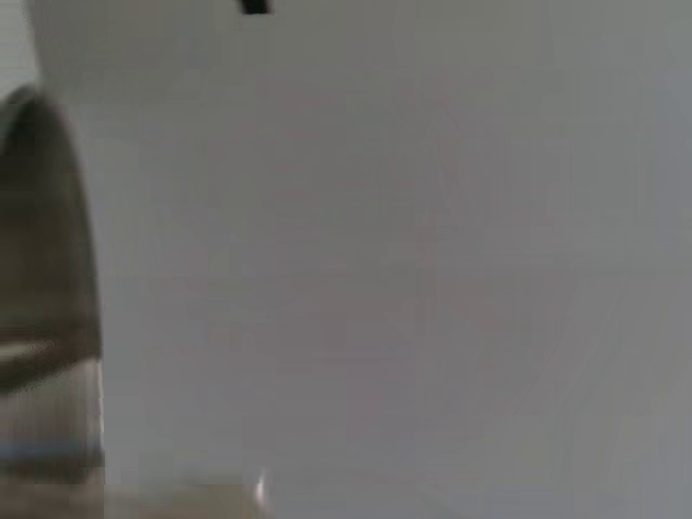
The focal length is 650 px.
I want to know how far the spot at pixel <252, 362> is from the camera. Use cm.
51.1cm.
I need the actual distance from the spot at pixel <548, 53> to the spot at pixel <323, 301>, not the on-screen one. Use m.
0.245m.
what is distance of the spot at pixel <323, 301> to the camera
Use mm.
512mm.
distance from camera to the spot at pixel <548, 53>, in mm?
469mm.
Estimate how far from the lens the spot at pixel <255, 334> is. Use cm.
51.9cm.
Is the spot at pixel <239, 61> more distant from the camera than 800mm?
No.
